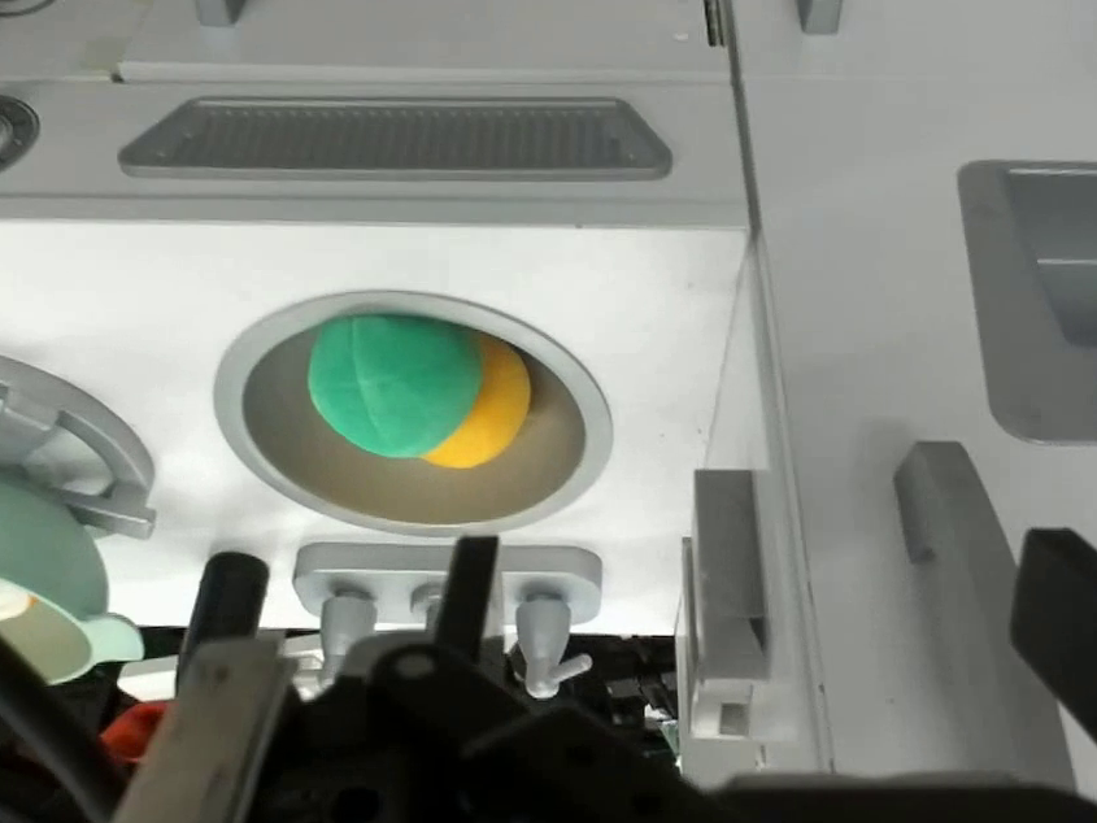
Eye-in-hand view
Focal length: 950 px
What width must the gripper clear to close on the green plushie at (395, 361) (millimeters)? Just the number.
63
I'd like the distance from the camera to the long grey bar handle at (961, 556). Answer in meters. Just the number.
0.215
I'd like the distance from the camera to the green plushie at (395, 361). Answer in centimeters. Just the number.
34.4
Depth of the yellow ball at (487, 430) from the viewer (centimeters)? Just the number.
40.8
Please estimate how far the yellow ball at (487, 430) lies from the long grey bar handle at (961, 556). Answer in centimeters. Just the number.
23.5
